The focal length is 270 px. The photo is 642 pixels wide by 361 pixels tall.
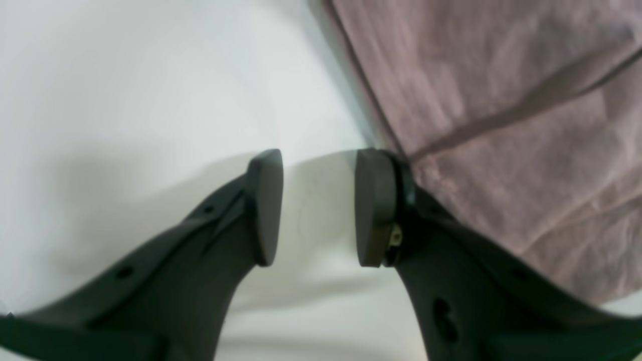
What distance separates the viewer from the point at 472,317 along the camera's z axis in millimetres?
63

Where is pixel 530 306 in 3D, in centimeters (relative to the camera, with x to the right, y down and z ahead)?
(3.8, 2.3, 5.0)

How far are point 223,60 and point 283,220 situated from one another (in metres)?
0.076

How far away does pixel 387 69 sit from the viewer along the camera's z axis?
0.323ft

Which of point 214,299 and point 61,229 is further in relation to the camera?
point 61,229

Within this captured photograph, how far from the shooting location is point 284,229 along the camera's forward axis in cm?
14.0

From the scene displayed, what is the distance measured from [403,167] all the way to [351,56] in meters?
0.045

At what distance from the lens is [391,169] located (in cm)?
8.7

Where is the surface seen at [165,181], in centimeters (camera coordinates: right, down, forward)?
(-8.5, -0.1, 14.4)

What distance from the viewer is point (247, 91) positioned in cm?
11.2

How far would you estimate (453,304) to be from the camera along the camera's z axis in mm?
69

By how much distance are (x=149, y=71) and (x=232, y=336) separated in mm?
177

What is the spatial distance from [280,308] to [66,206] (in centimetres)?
15.2

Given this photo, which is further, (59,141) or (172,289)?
(59,141)

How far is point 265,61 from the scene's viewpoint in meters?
0.106

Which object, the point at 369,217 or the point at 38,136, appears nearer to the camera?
the point at 369,217

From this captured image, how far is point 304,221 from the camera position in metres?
0.135

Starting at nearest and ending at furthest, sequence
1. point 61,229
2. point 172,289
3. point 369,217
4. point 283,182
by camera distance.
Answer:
point 172,289 → point 369,217 → point 283,182 → point 61,229

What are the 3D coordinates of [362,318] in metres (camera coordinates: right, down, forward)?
(0.021, 0.078, 0.156)

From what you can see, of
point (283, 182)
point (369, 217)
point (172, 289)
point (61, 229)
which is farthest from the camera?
point (61, 229)

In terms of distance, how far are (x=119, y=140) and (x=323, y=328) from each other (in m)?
0.157

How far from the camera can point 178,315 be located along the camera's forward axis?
0.064m

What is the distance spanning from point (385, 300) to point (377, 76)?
11.2 cm
